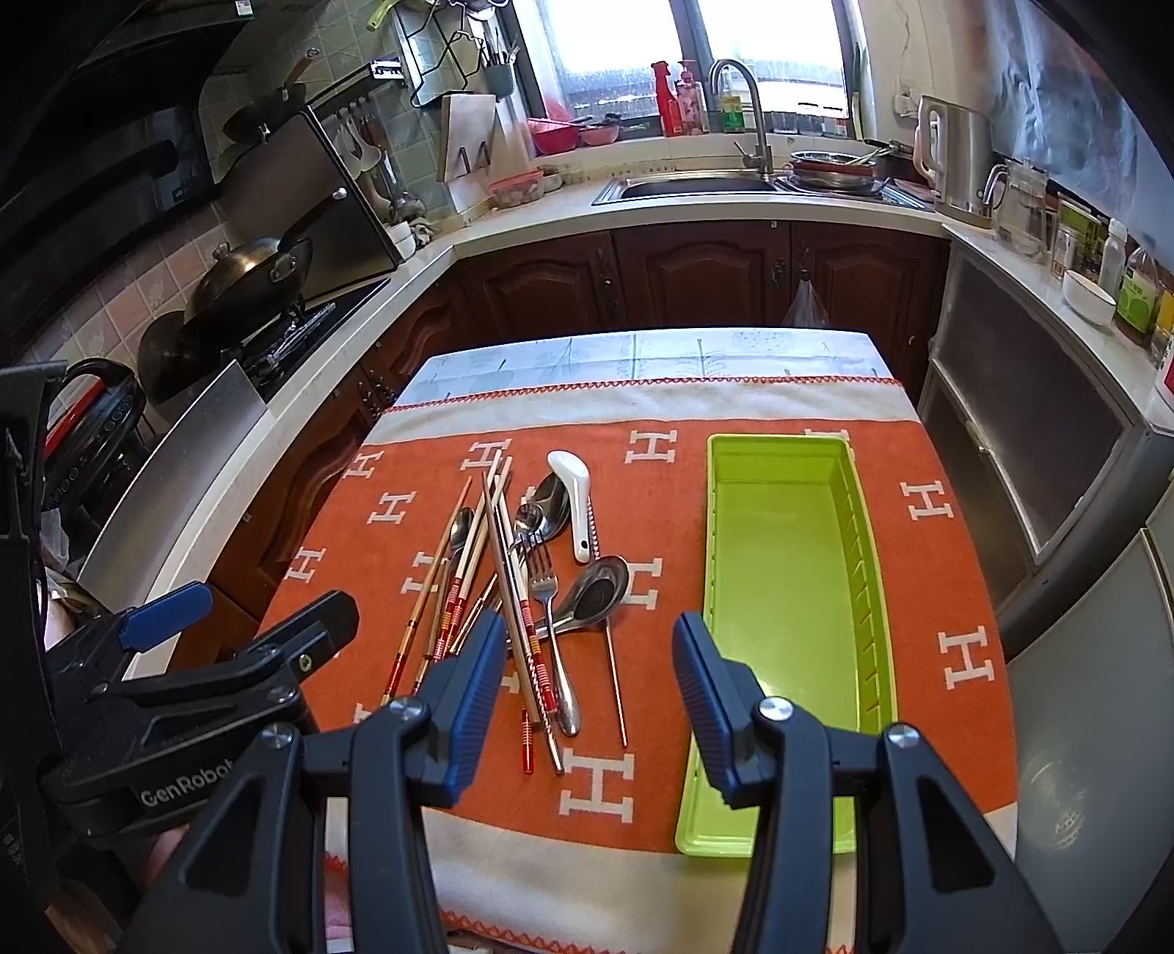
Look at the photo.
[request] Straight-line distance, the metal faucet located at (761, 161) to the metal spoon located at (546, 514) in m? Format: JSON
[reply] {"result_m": 1.183}
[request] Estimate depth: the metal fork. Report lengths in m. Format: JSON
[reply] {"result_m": 0.346}
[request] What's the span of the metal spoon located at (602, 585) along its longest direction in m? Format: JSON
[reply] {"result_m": 0.066}
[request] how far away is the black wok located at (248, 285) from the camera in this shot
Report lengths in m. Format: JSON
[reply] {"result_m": 0.505}
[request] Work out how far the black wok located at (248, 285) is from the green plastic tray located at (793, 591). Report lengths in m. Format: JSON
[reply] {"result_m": 0.841}
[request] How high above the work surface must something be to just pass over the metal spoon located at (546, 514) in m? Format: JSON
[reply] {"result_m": 0.022}
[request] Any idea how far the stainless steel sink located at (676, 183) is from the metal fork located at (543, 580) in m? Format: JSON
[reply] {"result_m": 1.107}
